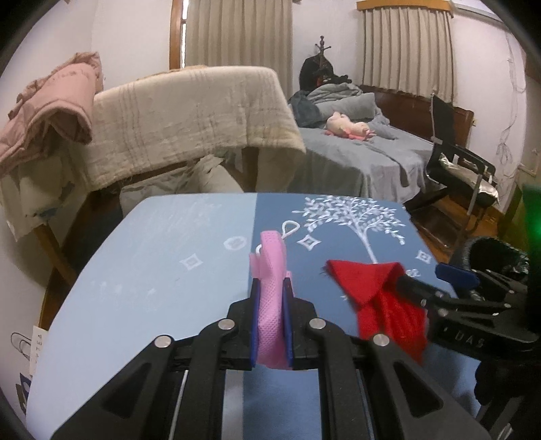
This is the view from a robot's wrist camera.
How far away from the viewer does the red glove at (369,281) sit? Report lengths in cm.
21.1 centimetres
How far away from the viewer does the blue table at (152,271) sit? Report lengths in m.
0.244 metres
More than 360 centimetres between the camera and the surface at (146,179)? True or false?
false
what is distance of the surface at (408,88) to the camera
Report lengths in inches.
67.1 inches
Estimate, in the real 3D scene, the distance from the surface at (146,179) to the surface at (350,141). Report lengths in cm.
182.6 centimetres
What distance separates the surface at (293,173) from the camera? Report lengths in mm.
692 millimetres
